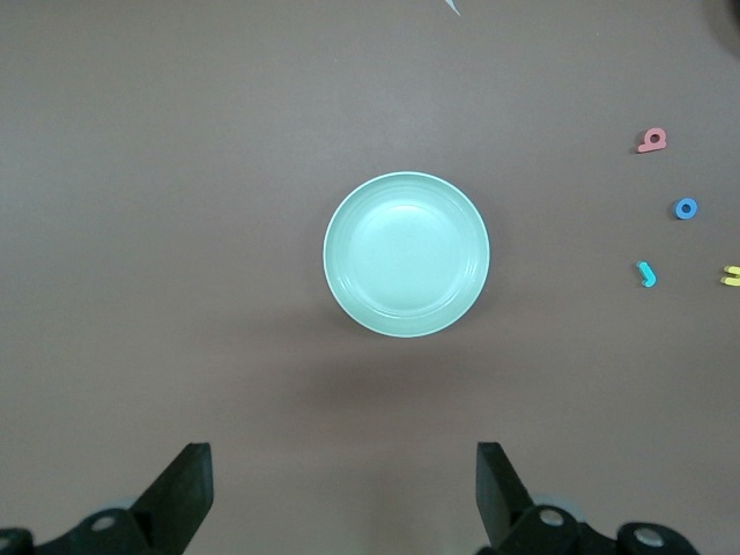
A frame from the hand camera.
Measure the width of the green plate from the image. In cm, please. Digits only.
Answer: 19.5
What's the range from the camera to the green plate, in cm? Digits only.
Answer: 54.8
